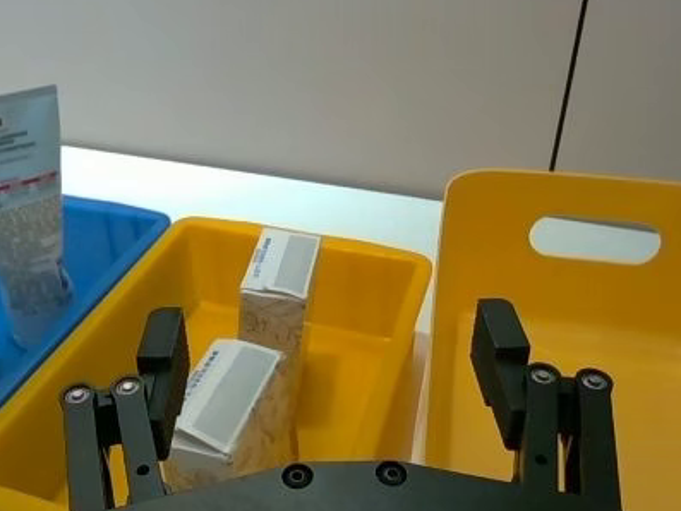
Q: Can you measure the large handled bin located at 645,354 to the point at 386,258, in cm? Roughly is fine. Write numbers in words.
A: nineteen centimetres
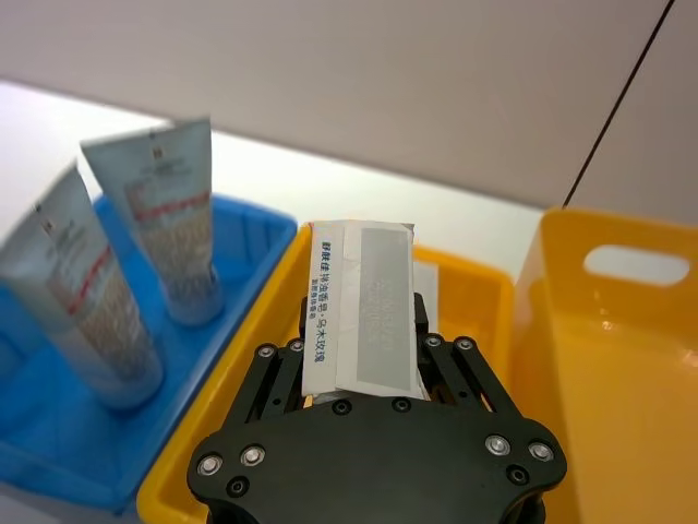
Q: Can you measure the beige carton located at 364,272 to the point at 154,480, in cm? Roughly is fine. Write numbers in words.
A: sixteen centimetres
